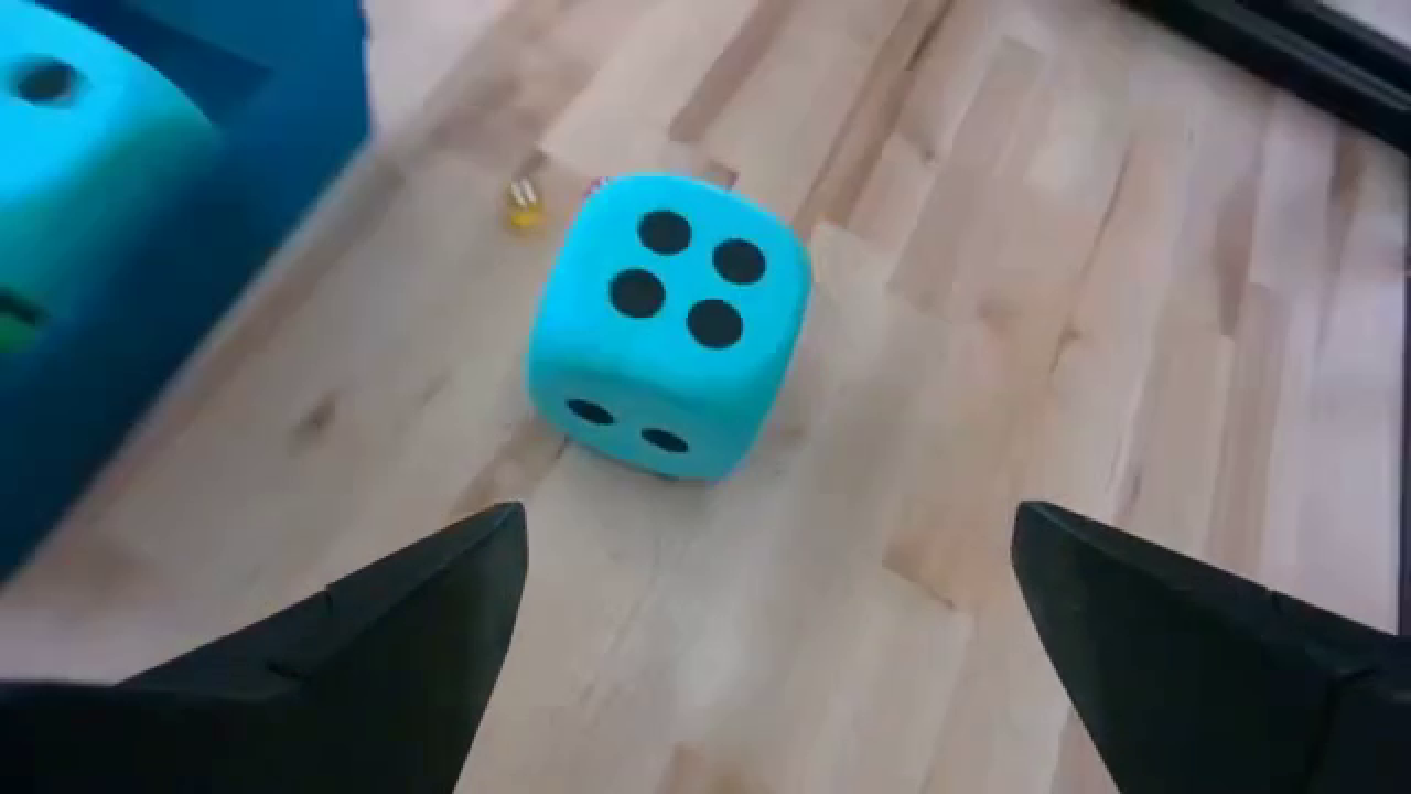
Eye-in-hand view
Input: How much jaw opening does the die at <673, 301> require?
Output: About 0.077 meters across.
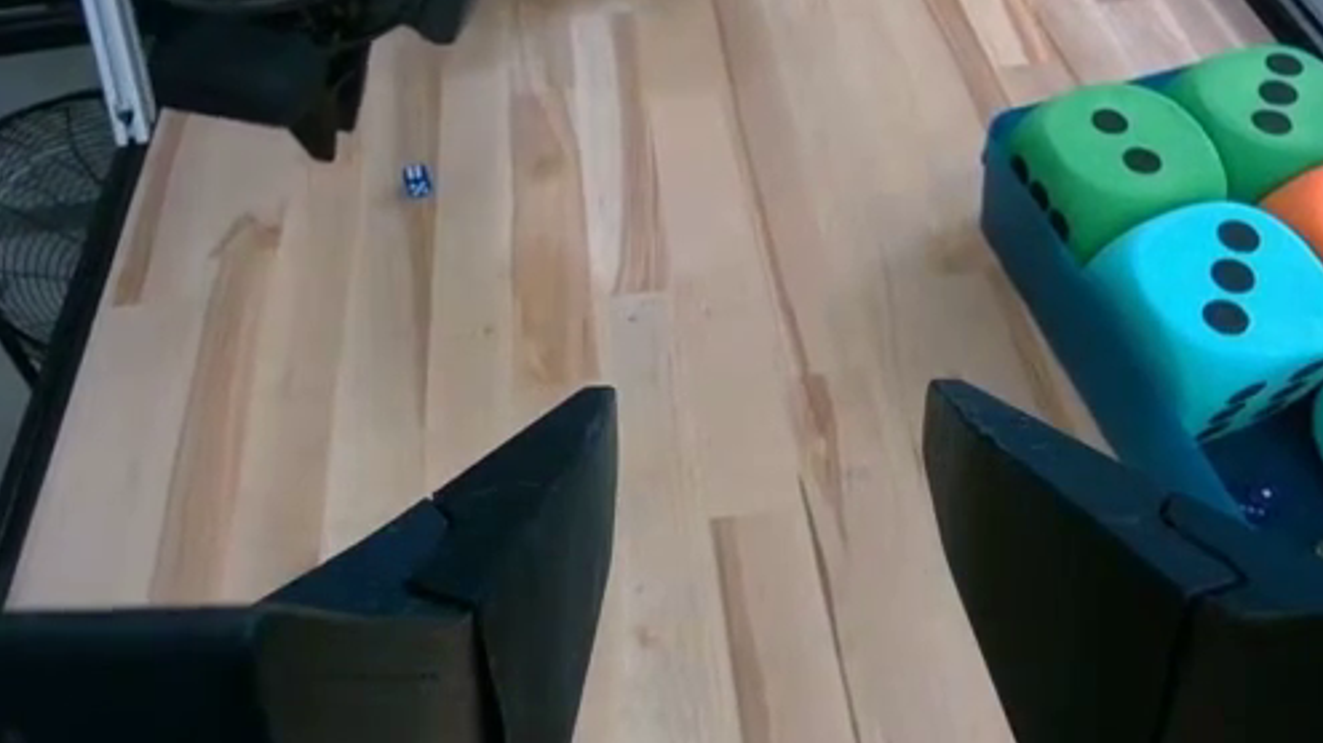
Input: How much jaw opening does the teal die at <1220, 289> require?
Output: About 0.085 meters across.
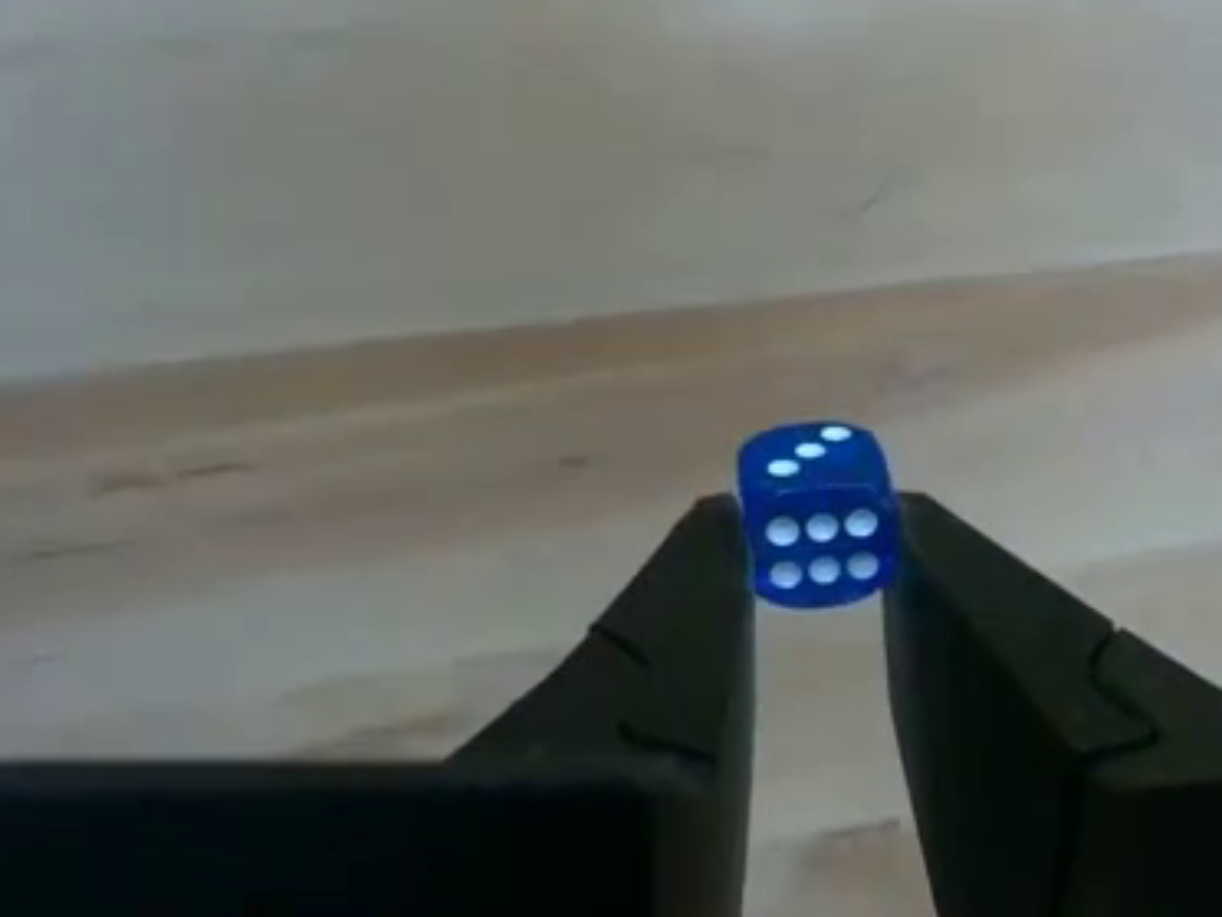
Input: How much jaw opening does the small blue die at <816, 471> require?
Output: About 0.014 meters across.
